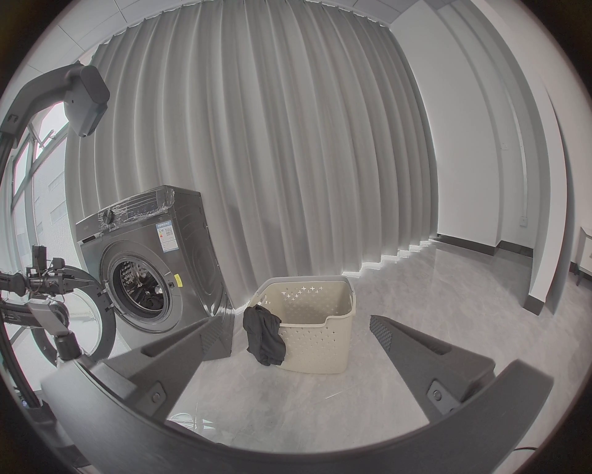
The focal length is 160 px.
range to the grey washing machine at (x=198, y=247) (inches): 26.5
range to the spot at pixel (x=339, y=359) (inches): 19.1
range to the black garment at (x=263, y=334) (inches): 18.0
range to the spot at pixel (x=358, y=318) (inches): 31.8
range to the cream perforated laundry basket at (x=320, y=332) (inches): 18.1
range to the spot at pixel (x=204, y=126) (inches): 30.8
